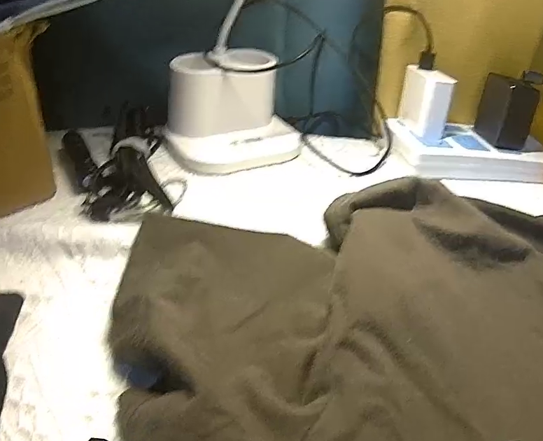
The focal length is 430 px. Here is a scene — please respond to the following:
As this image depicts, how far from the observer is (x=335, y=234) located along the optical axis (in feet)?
0.772

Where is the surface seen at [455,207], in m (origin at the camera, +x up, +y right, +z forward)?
(0.011, 0.109, 0.241)

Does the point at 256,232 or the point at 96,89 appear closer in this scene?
the point at 256,232

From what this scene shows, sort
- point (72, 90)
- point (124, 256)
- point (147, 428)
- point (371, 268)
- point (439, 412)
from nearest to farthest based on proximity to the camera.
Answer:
point (147, 428) < point (439, 412) < point (371, 268) < point (124, 256) < point (72, 90)

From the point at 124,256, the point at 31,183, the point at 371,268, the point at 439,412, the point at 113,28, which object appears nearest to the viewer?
the point at 439,412

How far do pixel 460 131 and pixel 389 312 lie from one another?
0.870ft

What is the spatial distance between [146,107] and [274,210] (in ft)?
0.575

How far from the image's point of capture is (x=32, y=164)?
0.268m

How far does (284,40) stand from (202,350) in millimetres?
286

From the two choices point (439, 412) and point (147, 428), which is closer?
point (147, 428)

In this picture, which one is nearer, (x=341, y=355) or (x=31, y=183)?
(x=341, y=355)

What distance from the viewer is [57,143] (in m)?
0.365

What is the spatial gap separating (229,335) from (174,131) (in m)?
0.216

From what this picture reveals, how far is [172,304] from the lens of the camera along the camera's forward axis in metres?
0.192

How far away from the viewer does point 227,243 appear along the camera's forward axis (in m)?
0.247

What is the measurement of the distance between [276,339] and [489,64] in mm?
331

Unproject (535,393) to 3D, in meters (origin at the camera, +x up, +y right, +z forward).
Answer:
(-0.081, 0.134, 0.173)

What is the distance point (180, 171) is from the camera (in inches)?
12.96

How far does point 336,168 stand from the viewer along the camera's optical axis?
0.348m

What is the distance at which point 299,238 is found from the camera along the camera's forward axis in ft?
0.834

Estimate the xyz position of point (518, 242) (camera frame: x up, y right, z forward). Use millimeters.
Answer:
(-7, 155, 239)

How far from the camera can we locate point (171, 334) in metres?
0.168

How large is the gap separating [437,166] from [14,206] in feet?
1.094
